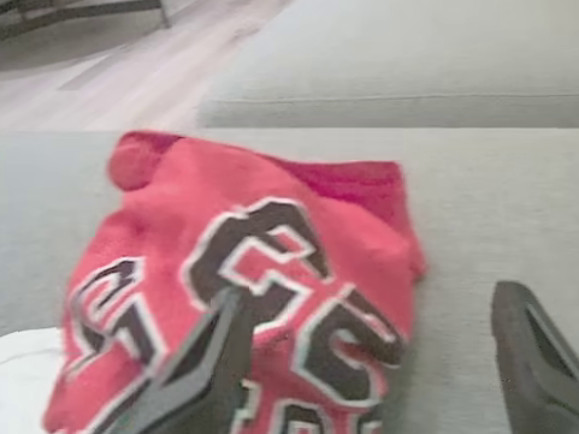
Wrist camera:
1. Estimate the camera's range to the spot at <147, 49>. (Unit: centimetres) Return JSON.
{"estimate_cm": 228}
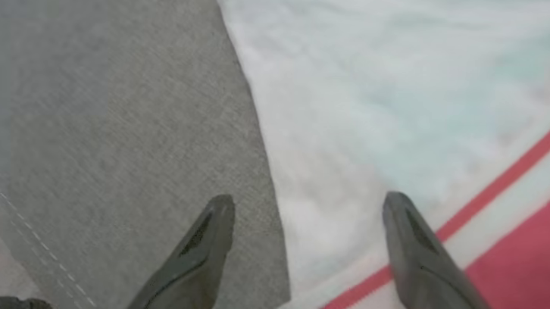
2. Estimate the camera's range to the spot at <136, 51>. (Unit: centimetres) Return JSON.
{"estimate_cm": 15}
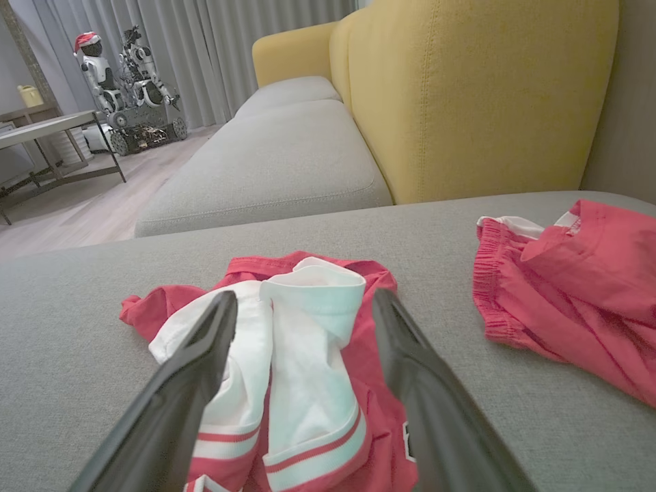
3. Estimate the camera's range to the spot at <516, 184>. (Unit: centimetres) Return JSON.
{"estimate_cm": 61}
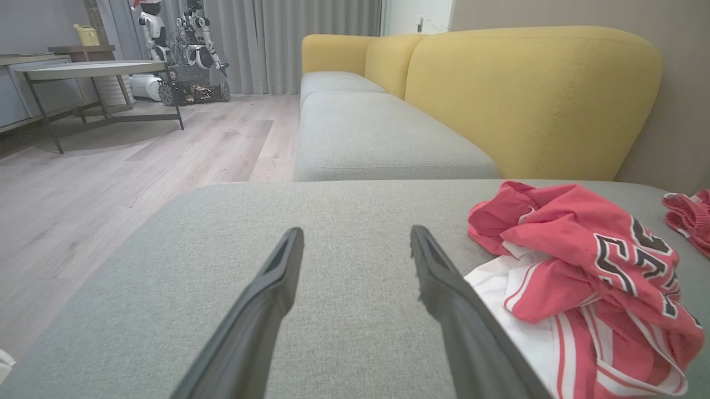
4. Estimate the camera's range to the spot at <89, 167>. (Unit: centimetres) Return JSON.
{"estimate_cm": 139}
